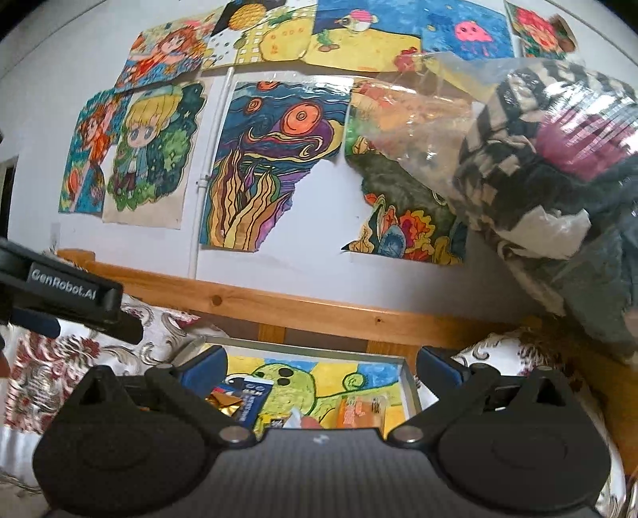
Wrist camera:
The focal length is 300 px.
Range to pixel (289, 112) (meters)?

0.537 meters or so.

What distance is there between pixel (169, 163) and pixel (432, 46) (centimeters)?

I get 65.3 centimeters.

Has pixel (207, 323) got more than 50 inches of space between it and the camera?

No

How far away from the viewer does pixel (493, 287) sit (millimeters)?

Somewhere near 529 millimeters.

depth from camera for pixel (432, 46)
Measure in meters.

0.480 meters or so.

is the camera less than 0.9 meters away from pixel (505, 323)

Yes

